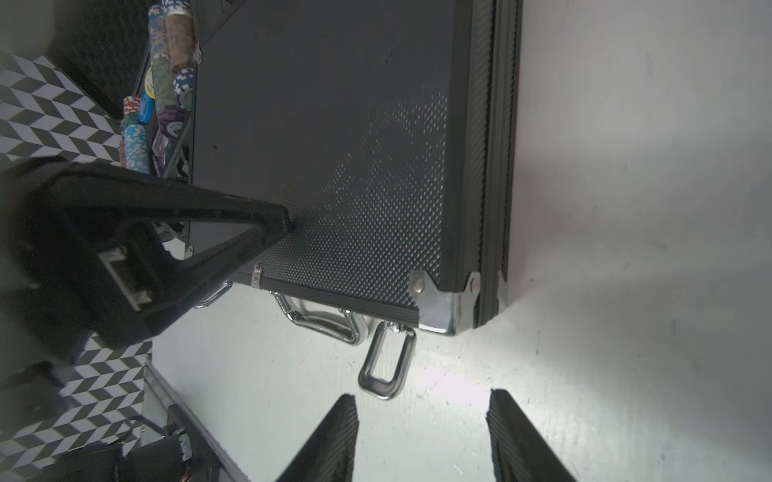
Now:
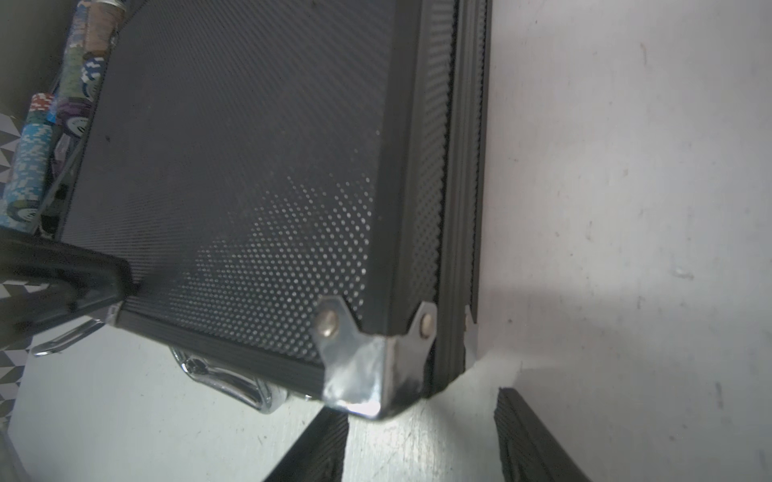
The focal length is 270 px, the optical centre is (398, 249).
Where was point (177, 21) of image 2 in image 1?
[260, 41]
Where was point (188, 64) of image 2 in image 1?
[277, 83]
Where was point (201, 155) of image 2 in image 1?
[301, 162]
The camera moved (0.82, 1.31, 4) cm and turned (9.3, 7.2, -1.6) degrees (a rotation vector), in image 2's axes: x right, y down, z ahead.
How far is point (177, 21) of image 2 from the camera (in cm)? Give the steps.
In image 1: (260, 41)
Lens distortion: small, but non-square pixels can throw off triangulation
Estimated depth: about 15.0 cm
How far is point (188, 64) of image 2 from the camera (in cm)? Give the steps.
In image 1: (277, 83)
Lens distortion: small, but non-square pixels can throw off triangulation
Estimated depth: about 13.5 cm
